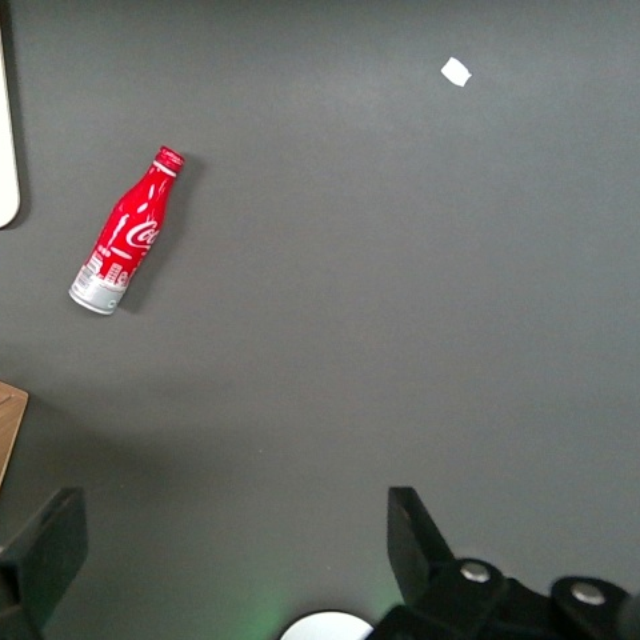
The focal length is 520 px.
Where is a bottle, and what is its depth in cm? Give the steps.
Location: (131, 230)
Opposite edges: (88, 309), (174, 150)
Size in pixels = sqrt((174 - 88)^2 + (309 - 150)^2) = 181 px
True size: about 18.9 cm
Depth = focal length * true size / size in pixels = 520 * 18.9 / 181 = 54.3 cm
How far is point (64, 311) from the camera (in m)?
0.595
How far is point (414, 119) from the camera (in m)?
0.547
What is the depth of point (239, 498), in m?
0.633
